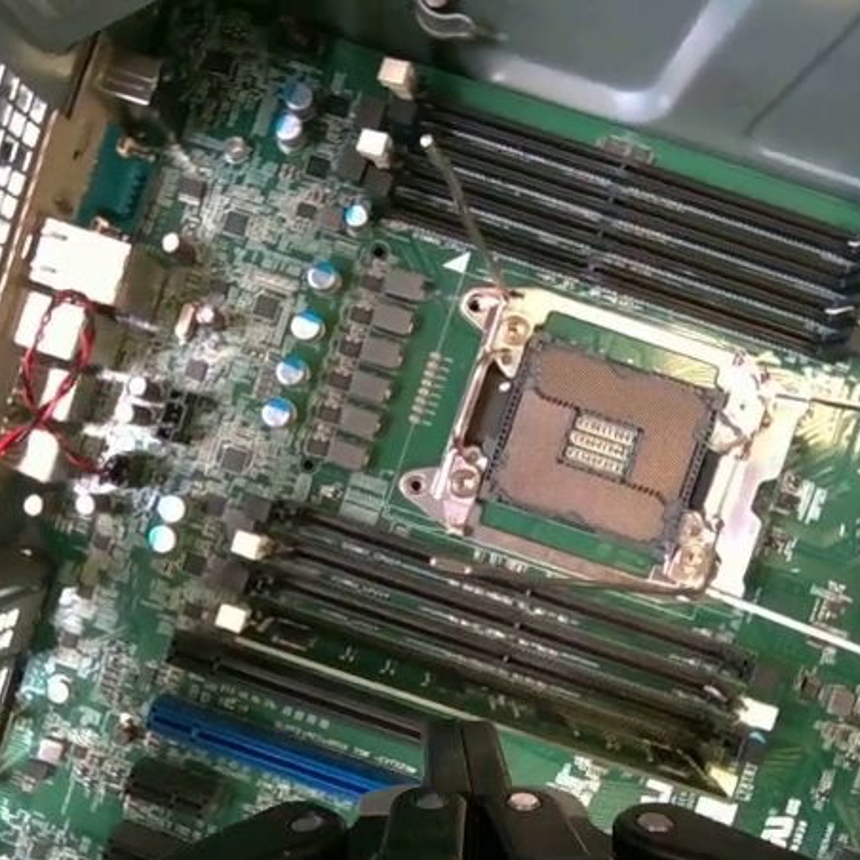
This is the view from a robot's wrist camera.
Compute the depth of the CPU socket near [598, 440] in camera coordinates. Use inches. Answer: 8.6in
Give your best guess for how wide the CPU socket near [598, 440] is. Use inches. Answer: 3.4in
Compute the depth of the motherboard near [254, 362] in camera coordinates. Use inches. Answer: 8.8in
